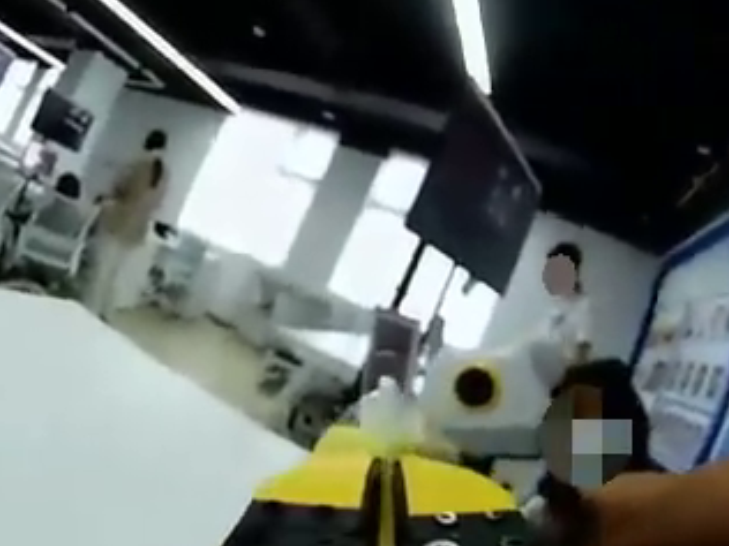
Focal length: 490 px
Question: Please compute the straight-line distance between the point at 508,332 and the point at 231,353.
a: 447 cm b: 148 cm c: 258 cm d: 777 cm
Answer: c

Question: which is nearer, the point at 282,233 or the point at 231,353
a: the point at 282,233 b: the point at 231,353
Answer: b

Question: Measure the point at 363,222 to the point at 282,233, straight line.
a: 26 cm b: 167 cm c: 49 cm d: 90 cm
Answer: d

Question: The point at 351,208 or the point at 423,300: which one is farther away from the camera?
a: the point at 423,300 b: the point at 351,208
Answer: b

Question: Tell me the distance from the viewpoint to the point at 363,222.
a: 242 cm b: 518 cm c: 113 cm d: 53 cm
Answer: b

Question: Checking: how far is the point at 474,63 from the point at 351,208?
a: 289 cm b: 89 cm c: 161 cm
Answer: a

